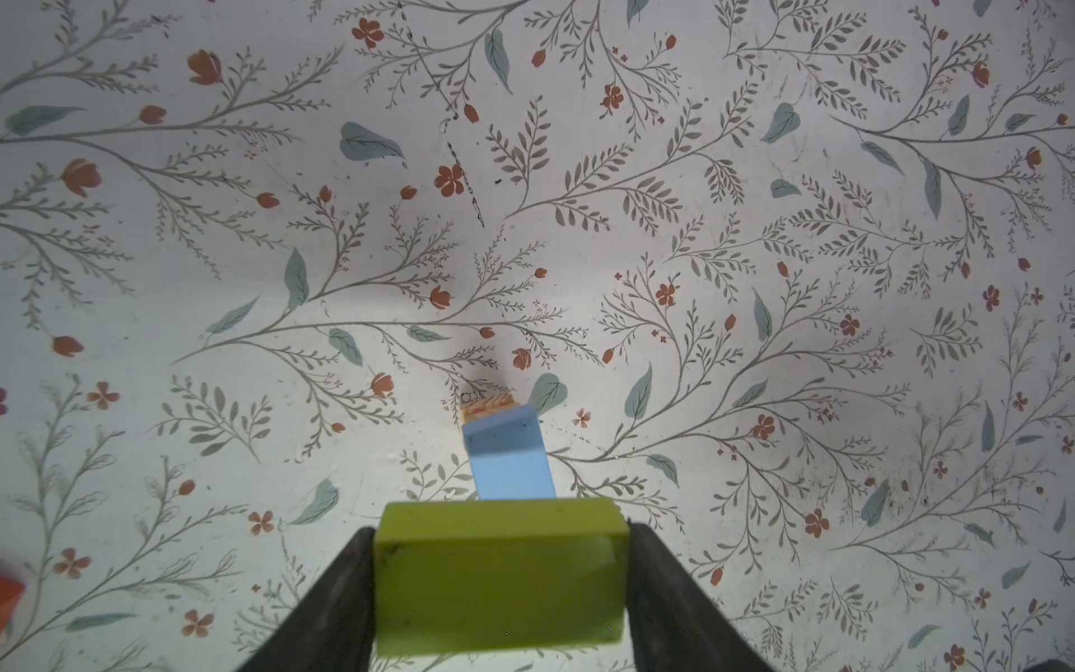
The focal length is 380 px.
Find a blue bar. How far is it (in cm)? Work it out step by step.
Pixel: (505, 460)
Edges: (471, 467), (545, 449)
Size in the image = √((545 - 471)² + (467 - 449)²) = 76 px
Physical size ≈ 2.9 cm
Distance from the camera = focal length × physical size / size in the image = 380 × 2.9 / 76 = 14.5 cm
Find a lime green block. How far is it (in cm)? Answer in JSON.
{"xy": [499, 575], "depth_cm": 8.6}
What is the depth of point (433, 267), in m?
0.207
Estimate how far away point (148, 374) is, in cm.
18.4
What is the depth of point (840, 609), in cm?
26.0
